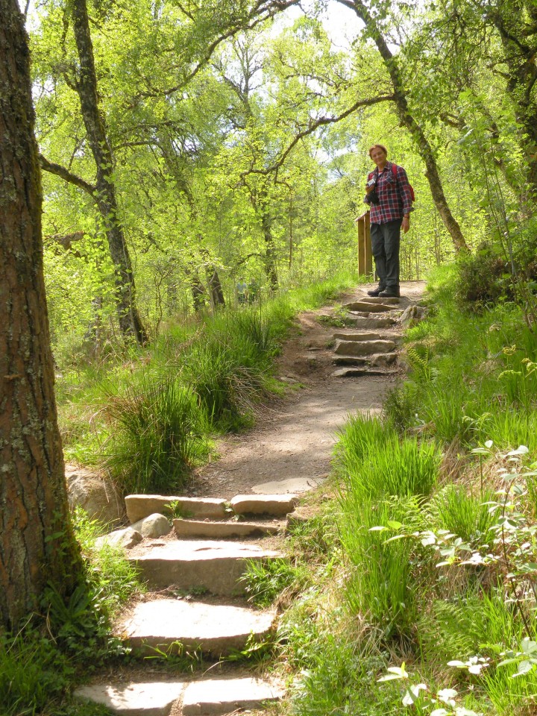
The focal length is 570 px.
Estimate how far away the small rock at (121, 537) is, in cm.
361.1
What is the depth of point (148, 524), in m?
3.777
